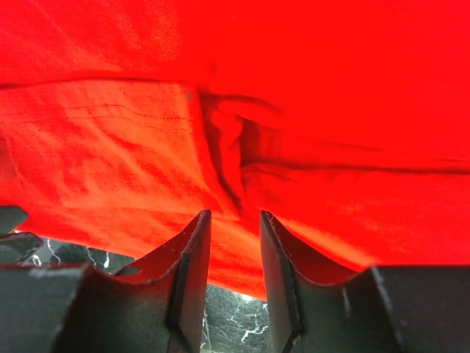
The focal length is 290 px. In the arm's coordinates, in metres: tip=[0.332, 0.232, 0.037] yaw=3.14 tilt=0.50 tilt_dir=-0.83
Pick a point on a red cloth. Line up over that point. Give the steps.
Red cloth: pixel (150, 112)
Where the gripper would land: (246, 198)
Gap right in the picture ≈ -0.047 m
Gap up in the picture ≈ 0.049 m
Picture right, in the arm's axes = (cos(yaw), sin(yaw)) = (cos(3.14), sin(3.14)) = (-1.000, 0.002)
Picture up, in the arm's axes = (-sin(yaw), cos(yaw)) = (-0.002, -1.000)
Move = gap right × picture right + gap up × picture up = -0.047 × (-1.000, 0.002) + 0.049 × (-0.002, -1.000) = (0.047, -0.049) m
New position = tip + move = (0.332, 0.232) + (0.047, -0.049) = (0.379, 0.183) m
Length of the move = √(0.047² + (-0.049)²) = 0.068 m
Already lined up (within 0.02 m)? 0.068 ≥ 0.02, so no
